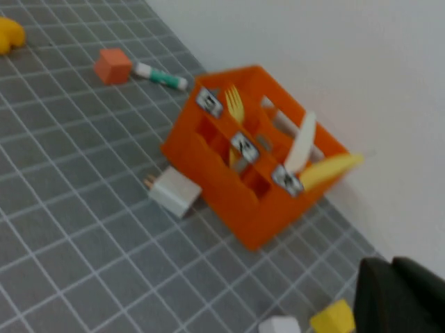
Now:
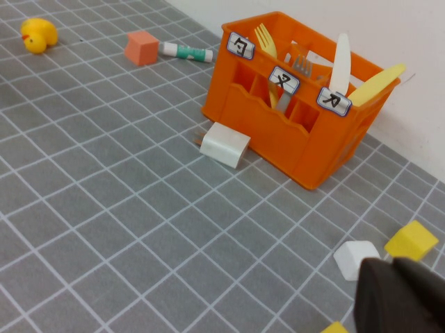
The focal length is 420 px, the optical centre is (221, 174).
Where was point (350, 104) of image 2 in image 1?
[302, 188]
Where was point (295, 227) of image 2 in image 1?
[227, 291]
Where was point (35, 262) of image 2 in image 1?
out of view
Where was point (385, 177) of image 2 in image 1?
[326, 241]
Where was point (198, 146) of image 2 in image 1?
[147, 189]
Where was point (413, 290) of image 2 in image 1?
on the gripper
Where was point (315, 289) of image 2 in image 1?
out of view
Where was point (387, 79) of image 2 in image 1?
[341, 167]
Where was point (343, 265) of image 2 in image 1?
out of view
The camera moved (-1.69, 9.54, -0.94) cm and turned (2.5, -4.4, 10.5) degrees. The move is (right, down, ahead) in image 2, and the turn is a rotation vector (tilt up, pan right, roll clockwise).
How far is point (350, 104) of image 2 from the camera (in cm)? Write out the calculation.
Match in image 1: (302, 188)
Lens distortion: small
Without the rotation = (302, 188) rotated by (-2.5, 4.4, -10.5) degrees = (339, 188)
Disparity in y = 188 - 104 = 84 px
Pixels from centre = 188 - 174 = 14 px
Depth = (focal length · move down - pixels from centre · move ahead) / disparity = (420 · 9.54 - 14 · (-0.94)) / 84 = (4006.8 - (-13.16)) / 84 = 4019.96 / 84 = 47.9 cm
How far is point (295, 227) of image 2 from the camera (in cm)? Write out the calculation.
Match in image 1: (227, 291)
Lens distortion: small
Without the rotation = (227, 291) rotated by (-2.5, 4.4, -10.5) degrees = (283, 306)
Disparity in y = 306 - 227 = 79 px
Pixels from centre = 306 - 174 = 132 px
Depth = (focal length · move down - pixels from centre · move ahead) / disparity = (420 · 9.54 - 132 · (-0.94)) / 79 = (4006.8 - (-124.08)) / 79 = 4130.88 / 79 = 52.3 cm
